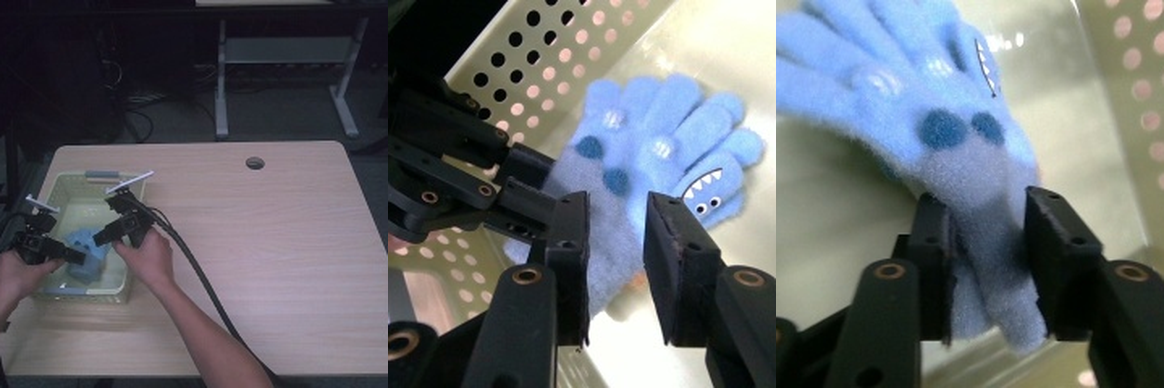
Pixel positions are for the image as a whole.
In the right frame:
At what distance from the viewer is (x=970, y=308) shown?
0.090 metres

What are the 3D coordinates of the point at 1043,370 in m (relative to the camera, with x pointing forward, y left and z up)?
(0.153, -0.032, -0.077)

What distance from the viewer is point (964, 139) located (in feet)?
0.291

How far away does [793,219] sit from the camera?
124 millimetres

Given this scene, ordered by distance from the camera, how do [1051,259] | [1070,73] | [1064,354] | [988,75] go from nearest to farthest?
[1051,259] → [988,75] → [1064,354] → [1070,73]

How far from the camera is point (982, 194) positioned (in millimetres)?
89

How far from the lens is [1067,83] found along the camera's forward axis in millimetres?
175

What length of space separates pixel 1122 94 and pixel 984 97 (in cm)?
9.5

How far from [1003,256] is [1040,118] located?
0.095 m

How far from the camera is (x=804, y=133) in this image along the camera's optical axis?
12.7 centimetres

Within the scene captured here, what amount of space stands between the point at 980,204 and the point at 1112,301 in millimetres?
39

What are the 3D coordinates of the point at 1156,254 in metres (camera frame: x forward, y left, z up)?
(0.183, -0.096, -0.031)

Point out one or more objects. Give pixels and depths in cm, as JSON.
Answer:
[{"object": "glove", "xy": [939, 121], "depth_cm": 8.6}]

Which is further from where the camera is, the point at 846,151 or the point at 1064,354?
the point at 1064,354

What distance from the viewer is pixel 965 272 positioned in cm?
9.0

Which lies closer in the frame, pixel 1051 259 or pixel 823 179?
pixel 1051 259

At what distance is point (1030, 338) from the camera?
0.092 metres
